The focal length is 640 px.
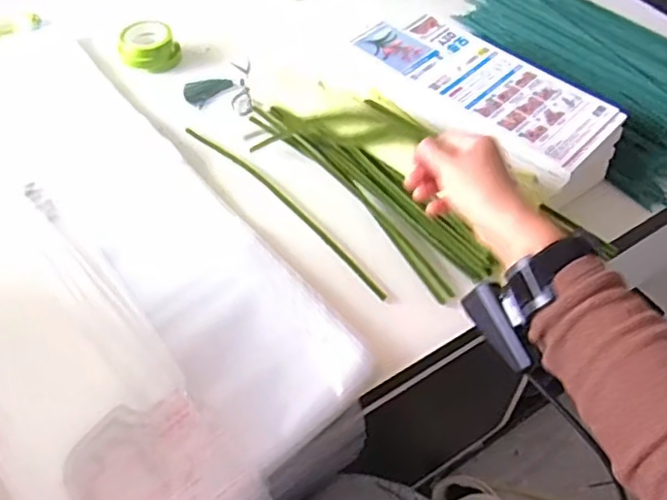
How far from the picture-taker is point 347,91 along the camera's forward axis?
700 millimetres

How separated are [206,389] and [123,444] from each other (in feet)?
0.23

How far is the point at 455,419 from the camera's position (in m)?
1.00

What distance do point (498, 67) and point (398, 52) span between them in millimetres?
110

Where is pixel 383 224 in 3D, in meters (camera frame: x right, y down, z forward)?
(0.048, -0.025, 0.607)

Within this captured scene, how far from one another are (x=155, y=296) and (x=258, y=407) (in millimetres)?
142

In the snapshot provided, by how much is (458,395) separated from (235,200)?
0.54m

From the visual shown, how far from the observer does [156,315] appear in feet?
1.79

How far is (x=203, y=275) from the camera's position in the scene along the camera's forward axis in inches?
22.42

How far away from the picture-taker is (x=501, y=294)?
454mm

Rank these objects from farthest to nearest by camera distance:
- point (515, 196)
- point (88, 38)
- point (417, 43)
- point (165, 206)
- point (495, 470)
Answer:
point (495, 470) → point (88, 38) → point (417, 43) → point (165, 206) → point (515, 196)

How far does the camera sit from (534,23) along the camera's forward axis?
2.670ft

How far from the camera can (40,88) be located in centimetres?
75.4

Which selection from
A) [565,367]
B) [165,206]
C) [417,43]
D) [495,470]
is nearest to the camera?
[565,367]

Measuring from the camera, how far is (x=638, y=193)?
2.094ft

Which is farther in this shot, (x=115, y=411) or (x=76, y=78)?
(x=76, y=78)

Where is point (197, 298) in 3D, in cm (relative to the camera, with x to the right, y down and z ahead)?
(-11.7, 4.2, 55.3)

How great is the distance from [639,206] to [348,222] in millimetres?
295

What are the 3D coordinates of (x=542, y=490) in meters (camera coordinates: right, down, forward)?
(0.328, 0.378, 0.986)

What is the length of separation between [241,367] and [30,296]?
203mm

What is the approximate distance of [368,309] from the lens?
1.807 feet

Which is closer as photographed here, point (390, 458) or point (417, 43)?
point (417, 43)

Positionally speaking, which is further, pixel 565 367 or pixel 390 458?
pixel 390 458
